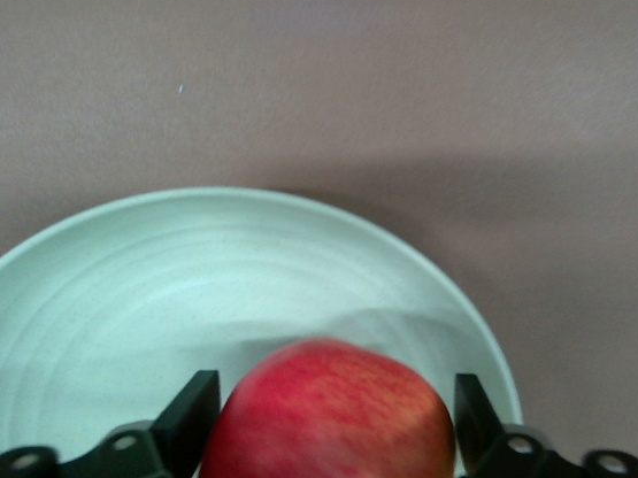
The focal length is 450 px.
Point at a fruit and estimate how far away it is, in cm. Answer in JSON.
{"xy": [333, 423], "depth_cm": 11.3}
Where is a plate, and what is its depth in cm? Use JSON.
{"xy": [173, 279], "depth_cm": 17.3}
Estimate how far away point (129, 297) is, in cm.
17.2
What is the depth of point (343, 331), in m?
0.183
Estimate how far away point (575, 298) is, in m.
0.196
